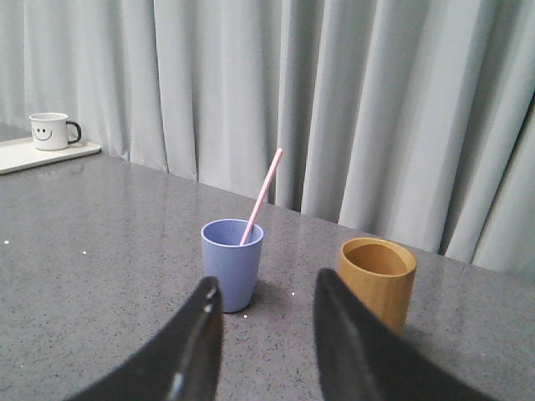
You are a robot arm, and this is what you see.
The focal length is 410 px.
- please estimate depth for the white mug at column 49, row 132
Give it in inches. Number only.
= 43.4
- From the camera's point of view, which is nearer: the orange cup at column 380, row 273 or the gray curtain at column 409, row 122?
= orange cup
